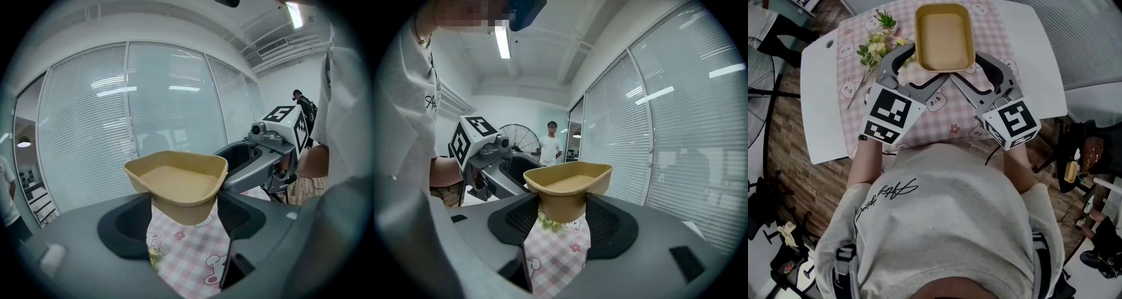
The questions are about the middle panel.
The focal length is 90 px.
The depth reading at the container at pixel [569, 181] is 0.16 m.
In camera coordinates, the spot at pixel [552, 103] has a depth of 2.30 m.
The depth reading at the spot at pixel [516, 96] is 2.08 m.
